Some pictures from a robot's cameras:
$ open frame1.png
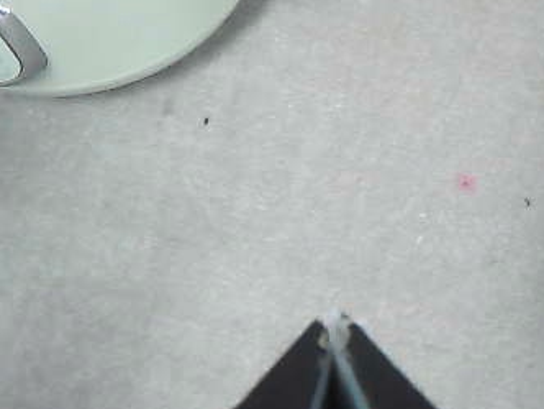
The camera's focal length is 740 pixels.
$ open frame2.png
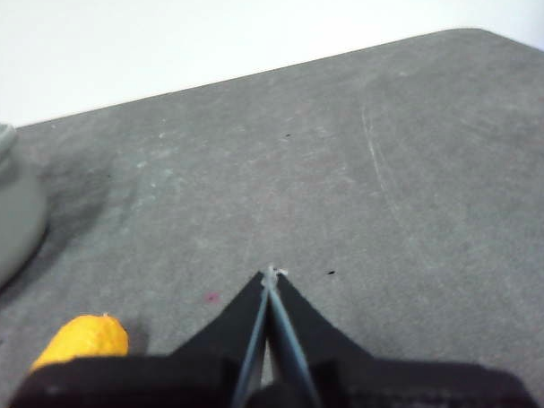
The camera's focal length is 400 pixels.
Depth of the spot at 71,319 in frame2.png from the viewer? It's about 30.6 centimetres away.
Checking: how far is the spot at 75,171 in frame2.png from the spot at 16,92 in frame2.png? approx 30.1 centimetres
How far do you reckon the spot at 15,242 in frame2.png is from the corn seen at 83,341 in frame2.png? Around 15.8 centimetres.
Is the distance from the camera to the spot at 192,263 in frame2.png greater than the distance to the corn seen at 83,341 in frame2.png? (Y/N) Y.
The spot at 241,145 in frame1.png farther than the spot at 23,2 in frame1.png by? 8.9 centimetres farther.
